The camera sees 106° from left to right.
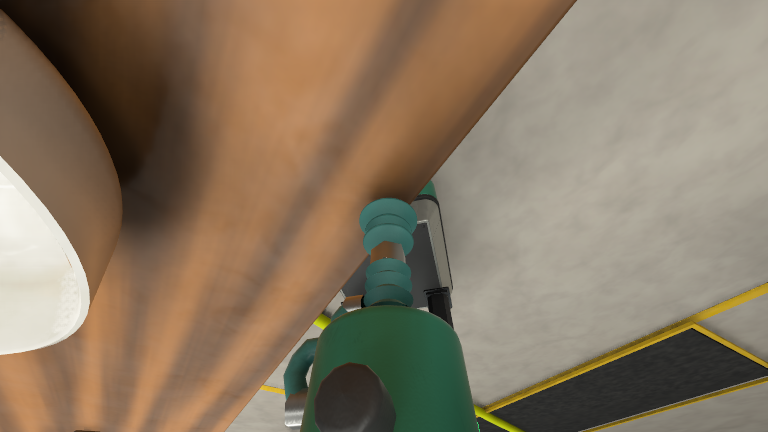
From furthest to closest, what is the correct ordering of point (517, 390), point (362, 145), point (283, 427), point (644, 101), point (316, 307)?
1. point (283, 427)
2. point (517, 390)
3. point (644, 101)
4. point (316, 307)
5. point (362, 145)

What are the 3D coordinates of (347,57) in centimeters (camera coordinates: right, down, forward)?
(-1.2, -5.2, 9.5)

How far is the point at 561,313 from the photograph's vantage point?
1.693m

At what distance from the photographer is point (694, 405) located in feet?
8.448

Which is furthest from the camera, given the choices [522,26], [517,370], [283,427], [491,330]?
[283,427]

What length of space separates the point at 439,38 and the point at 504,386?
284.8 cm

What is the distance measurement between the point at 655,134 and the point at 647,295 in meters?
1.040

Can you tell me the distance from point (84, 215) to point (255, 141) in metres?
0.055

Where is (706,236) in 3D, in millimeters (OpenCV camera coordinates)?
(1446, 92, 1302)

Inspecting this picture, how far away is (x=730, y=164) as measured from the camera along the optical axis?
3.525 feet

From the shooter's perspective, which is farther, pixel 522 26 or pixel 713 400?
pixel 713 400

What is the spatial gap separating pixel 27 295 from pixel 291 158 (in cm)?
12.3

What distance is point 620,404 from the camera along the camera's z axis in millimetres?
2502

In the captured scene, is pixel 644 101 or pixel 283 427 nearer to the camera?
pixel 644 101

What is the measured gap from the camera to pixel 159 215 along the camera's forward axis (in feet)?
0.452

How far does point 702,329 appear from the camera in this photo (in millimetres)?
1695

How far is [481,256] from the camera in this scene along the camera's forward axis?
1397 millimetres

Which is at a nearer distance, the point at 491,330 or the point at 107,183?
the point at 107,183

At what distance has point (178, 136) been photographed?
0.113 meters

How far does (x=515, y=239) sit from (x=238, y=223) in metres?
1.364

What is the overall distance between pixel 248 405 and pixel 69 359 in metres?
3.101

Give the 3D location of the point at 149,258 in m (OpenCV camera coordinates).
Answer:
(-0.127, 0.023, 0.157)

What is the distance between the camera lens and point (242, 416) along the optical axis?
286.6 cm
